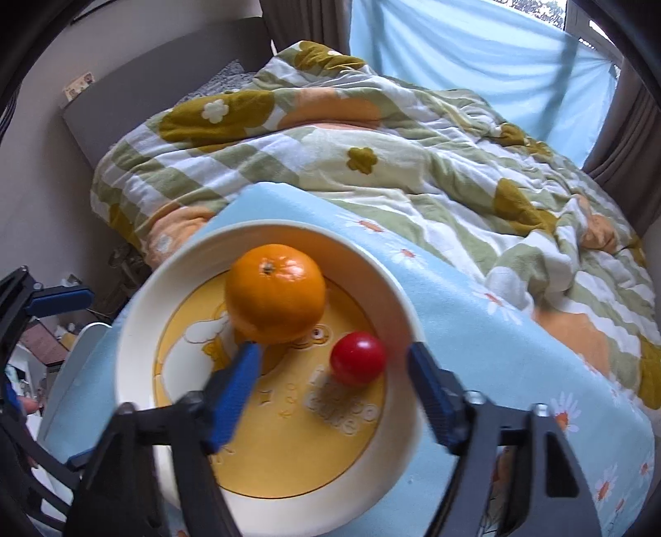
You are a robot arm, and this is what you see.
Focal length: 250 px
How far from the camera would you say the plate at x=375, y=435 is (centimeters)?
12.3
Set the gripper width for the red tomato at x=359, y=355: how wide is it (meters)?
0.029
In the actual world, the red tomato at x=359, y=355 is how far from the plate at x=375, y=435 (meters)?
0.051
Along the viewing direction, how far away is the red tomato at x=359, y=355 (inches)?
4.8
